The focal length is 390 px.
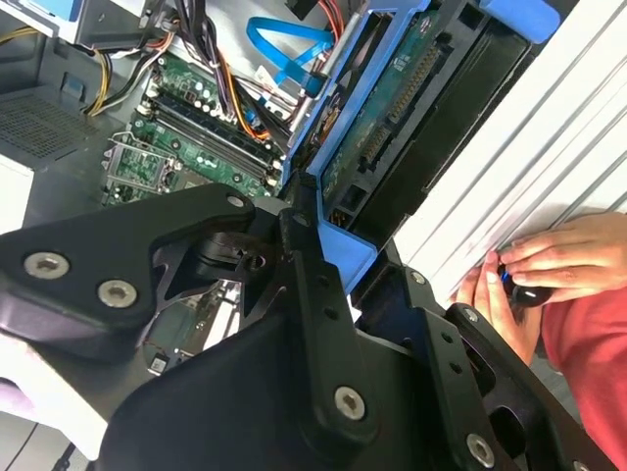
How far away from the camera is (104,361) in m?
0.07

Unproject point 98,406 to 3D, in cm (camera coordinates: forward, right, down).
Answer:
(6.2, -3.4, 2.8)

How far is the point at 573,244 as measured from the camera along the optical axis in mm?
417

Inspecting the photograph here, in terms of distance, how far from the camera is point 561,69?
0.39 m

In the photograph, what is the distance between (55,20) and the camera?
24.2 cm

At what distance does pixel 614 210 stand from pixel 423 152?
469 millimetres

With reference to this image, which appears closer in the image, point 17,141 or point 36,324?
point 36,324

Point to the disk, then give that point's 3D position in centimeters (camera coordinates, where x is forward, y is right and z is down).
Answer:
(397, 103), at (11.6, 2.6, -3.9)

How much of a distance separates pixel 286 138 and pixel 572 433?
30.4cm

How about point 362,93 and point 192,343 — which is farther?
point 192,343

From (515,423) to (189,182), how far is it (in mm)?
414

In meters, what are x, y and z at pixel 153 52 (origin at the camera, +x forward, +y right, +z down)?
(0.375, -0.155, -0.175)

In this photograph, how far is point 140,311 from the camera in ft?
0.22

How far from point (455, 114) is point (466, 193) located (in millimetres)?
371

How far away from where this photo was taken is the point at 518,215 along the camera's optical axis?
464 mm

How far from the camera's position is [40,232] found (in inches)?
2.85

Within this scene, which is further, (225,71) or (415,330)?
(225,71)

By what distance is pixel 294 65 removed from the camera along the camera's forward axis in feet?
0.74
